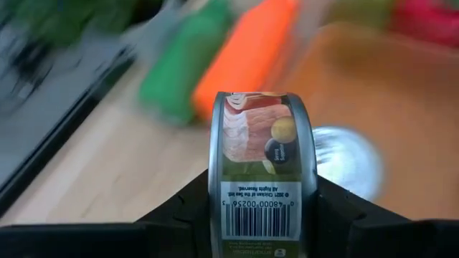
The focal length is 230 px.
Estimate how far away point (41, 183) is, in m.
0.323
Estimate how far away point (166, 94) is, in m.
0.255
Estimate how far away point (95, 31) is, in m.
0.240
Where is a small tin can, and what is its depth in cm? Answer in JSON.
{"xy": [261, 172], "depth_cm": 7.2}
